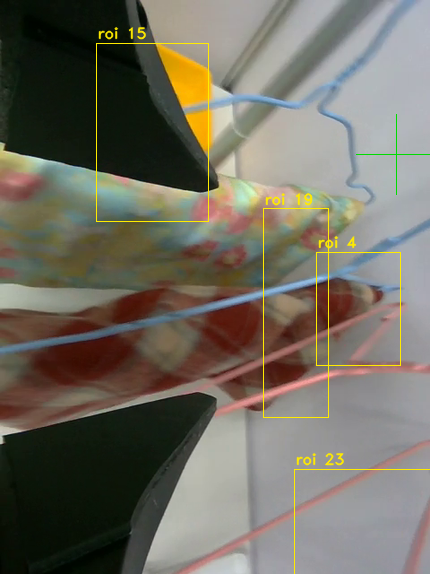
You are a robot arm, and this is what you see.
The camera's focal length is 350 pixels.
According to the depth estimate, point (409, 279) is 40 centimeters from the camera.
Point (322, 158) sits 55 centimeters from the camera.
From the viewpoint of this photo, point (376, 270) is 43 centimeters away.
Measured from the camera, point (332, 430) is 46 centimeters away.
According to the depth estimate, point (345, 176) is 51 centimeters from the camera.
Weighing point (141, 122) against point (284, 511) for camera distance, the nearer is point (141, 122).
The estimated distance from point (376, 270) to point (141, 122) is 41 centimeters.
